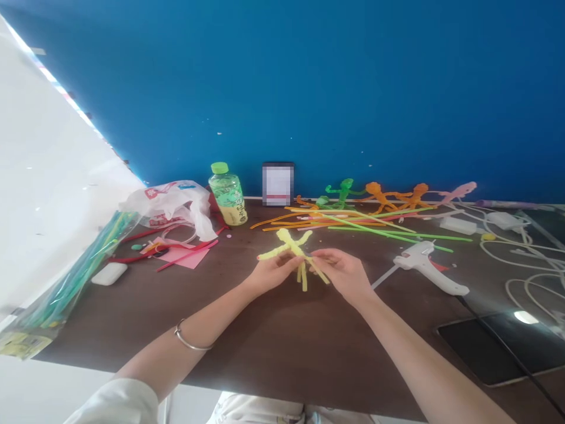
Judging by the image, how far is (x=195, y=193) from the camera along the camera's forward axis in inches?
14.59

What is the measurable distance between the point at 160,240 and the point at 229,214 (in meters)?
0.189

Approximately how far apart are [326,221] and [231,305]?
31.9cm

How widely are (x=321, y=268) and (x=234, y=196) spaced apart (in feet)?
0.800

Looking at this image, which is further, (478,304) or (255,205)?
(255,205)

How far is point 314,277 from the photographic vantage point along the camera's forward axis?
1.246 ft

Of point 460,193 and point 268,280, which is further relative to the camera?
point 460,193

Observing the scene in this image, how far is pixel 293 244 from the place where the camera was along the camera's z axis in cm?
33.6

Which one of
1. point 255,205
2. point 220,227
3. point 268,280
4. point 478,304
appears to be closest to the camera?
point 268,280

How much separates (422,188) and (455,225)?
0.436ft

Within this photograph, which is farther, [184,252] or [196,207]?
[184,252]

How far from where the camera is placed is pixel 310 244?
0.431 meters

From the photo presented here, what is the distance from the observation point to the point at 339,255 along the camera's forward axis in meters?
0.325

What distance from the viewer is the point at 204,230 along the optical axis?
36.5 centimetres

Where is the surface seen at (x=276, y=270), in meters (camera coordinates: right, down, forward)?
(-0.011, 0.128, 0.309)

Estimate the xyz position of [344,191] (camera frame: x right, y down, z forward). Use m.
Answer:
(0.156, -0.071, 0.498)

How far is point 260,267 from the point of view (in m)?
0.315

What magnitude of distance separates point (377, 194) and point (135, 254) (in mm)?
613

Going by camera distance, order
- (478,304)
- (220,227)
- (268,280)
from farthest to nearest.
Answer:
(220,227) > (478,304) > (268,280)

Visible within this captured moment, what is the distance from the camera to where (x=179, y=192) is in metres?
0.384

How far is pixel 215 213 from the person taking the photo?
0.494 m

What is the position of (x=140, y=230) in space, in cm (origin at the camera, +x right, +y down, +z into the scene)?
(-36.8, 6.2, 45.2)

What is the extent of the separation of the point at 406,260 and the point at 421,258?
2.8 cm
